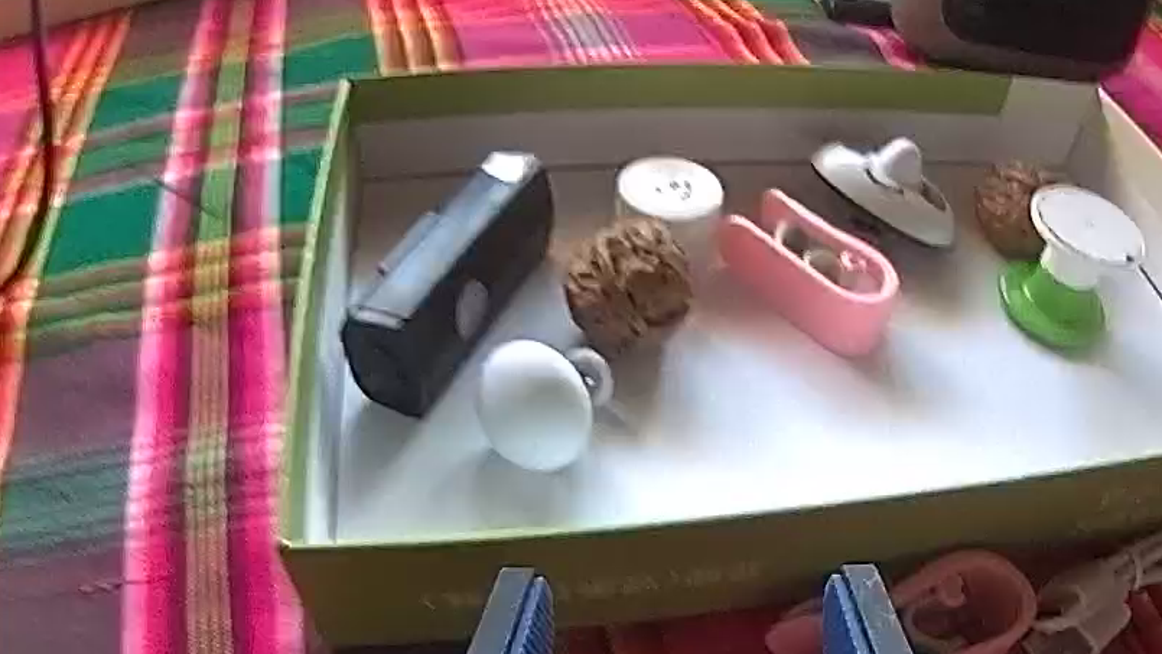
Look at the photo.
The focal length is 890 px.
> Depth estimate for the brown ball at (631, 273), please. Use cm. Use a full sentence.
The camera sees the brown ball at (631, 273) at a depth of 19.0 centimeters.
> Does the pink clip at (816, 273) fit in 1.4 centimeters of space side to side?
no
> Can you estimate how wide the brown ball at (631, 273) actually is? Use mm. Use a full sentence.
Width-wise, the brown ball at (631, 273) comes in at 28 millimeters.
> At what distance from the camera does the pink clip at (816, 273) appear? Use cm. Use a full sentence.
The pink clip at (816, 273) has a depth from the camera of 21.0 centimeters.
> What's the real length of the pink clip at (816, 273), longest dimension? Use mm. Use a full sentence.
From one end to the other, the pink clip at (816, 273) is roughly 46 millimeters.
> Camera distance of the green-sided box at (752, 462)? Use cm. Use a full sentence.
The distance between the lens and the green-sided box at (752, 462) is 19.1 centimeters.
